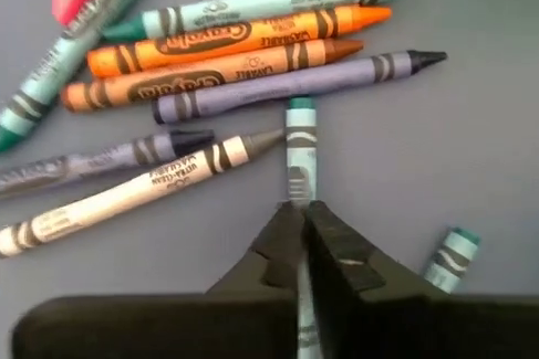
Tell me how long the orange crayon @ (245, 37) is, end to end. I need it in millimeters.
93mm

